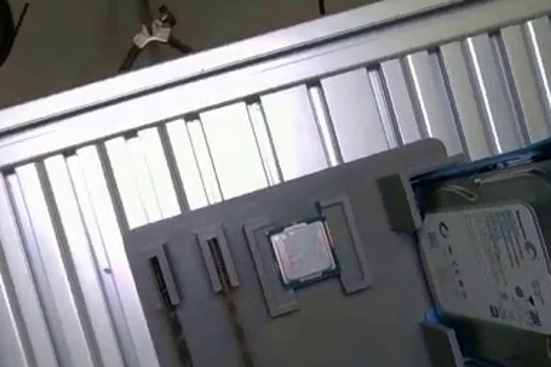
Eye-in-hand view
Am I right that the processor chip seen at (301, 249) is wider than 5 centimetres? no
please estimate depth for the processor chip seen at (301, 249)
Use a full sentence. The processor chip seen at (301, 249) lies at roughly 33.6 centimetres from the camera.
